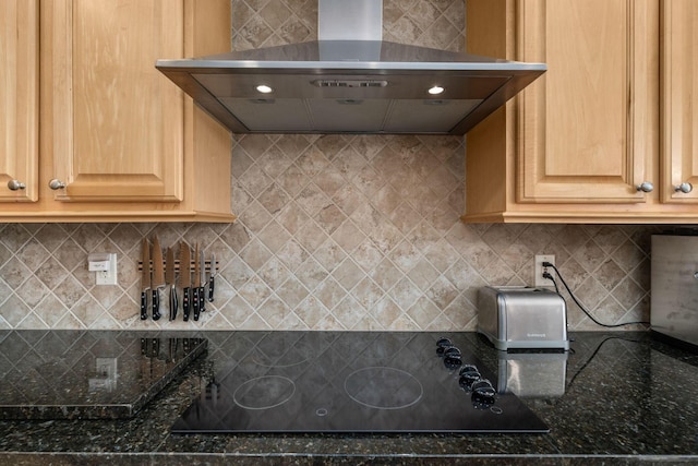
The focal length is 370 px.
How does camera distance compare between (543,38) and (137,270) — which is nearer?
(543,38)

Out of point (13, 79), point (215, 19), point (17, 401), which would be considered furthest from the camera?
point (215, 19)

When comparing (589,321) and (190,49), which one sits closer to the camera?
(190,49)

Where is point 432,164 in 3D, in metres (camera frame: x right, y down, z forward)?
(0.32, -0.27, 1.45)

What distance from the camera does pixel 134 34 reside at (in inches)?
41.4

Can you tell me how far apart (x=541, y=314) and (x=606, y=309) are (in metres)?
0.42

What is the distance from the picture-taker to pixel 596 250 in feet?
4.75

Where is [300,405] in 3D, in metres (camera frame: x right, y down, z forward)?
(-0.11, 0.41, 0.88)

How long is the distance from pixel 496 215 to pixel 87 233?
148 cm

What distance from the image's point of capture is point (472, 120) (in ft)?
4.17

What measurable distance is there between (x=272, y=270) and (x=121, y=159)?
63cm

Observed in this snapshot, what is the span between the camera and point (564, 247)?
1.44m

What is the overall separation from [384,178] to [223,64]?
2.42 feet

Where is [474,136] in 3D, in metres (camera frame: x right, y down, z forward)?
(0.46, -0.35, 1.35)

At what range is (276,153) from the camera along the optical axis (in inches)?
56.9

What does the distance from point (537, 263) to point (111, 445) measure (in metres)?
1.41

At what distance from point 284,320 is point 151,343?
0.46 m

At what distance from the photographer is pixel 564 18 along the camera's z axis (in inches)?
42.0

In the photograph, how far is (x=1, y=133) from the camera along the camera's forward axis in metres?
1.05

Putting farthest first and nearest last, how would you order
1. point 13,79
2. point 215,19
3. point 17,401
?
point 215,19, point 13,79, point 17,401

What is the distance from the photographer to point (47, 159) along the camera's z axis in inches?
42.3

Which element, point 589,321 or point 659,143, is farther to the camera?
point 589,321

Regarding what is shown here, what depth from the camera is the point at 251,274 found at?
1441mm
